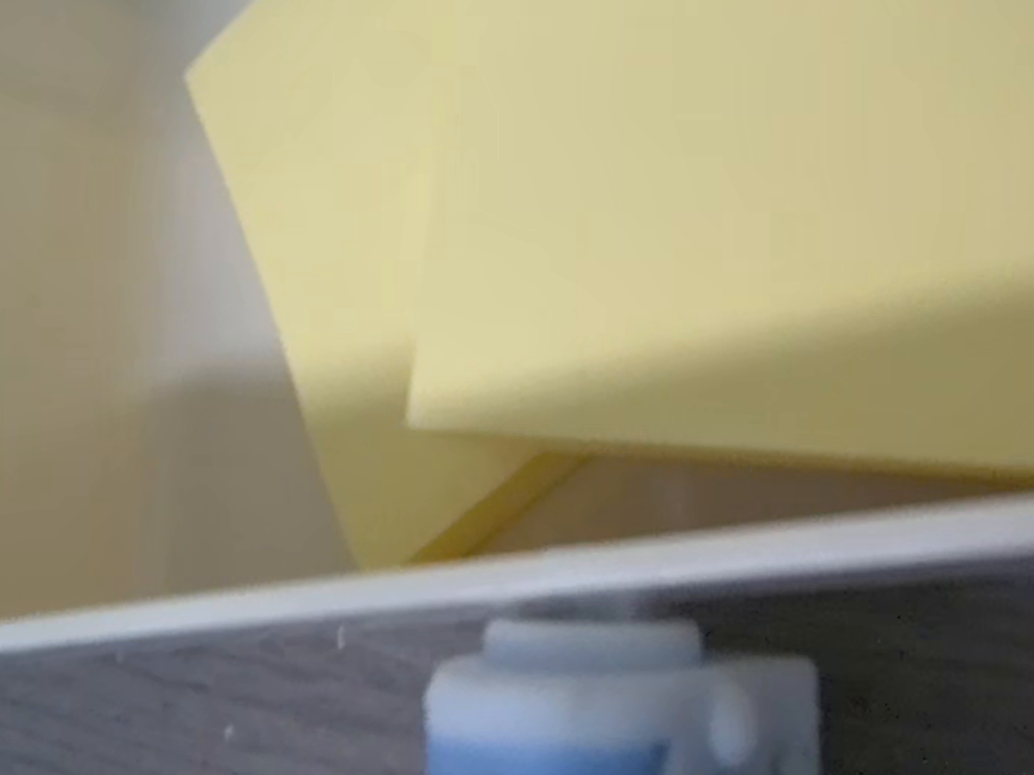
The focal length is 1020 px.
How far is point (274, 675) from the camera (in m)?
0.135
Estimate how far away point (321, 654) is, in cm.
13.2
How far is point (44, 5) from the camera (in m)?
0.133
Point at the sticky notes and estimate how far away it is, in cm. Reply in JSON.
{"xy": [891, 14], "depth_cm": 8.2}
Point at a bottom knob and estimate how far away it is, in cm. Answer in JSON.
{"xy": [572, 774], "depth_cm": 6.7}
